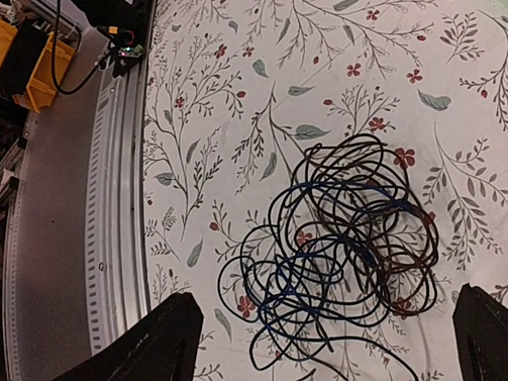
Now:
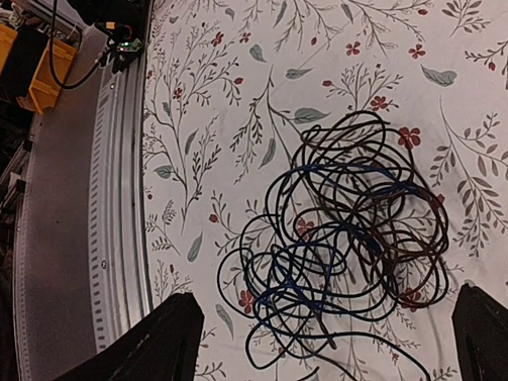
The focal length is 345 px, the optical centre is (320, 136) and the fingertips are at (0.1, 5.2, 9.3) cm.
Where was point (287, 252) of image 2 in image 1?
[287, 261]
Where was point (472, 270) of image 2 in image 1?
[458, 282]
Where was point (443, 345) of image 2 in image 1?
[430, 350]
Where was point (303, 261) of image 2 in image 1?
[302, 270]
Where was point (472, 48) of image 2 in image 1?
[466, 75]
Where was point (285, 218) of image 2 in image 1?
[285, 229]
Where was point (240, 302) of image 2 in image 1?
[239, 307]
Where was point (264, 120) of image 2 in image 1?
[265, 134]
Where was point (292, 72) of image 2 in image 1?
[294, 89]
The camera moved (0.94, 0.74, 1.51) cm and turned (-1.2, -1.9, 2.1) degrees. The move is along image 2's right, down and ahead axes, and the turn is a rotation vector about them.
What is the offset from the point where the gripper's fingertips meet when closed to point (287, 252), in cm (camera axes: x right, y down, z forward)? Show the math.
In image 1: (287, 261)
Lens distortion: small
Without the rotation = (287, 261) rotated by (1.2, 1.9, -2.1) degrees = (303, 254)
Shift in x = 303 - 287 = 16 px
Pixels from centre = 303 - 320 = -17 px
Depth = (focal length · move right - pixels from centre · move ahead) / shift = (345 · 0.94 - (-17) · 1.51) / 16 = (324.3 - (-25.67)) / 16 = 349.97 / 16 = 21.9 cm
Right of the camera ≈ -2.2 cm
Down from the camera ≈ 7.7 cm
From the fingertips = (right, down, depth) - fingertips = (-2.2, 7.7, 21.9) - (0.1, 5.2, 9.3) = (-2.3, 2.5, 12.6) cm
Between the fingers? no
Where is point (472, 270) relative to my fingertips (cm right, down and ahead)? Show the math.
In image 1: (458, 282)
Lens distortion: too large to triangulate
Depth ≈ 17.7 cm
Right of the camera ≈ 8.8 cm
Down from the camera ≈ 7.8 cm
From the fingertips = (right, down, depth) - fingertips = (8.8, 7.8, 17.7) - (0.1, 5.2, 9.3) = (8.7, 2.6, 8.4) cm
Between the fingers? no
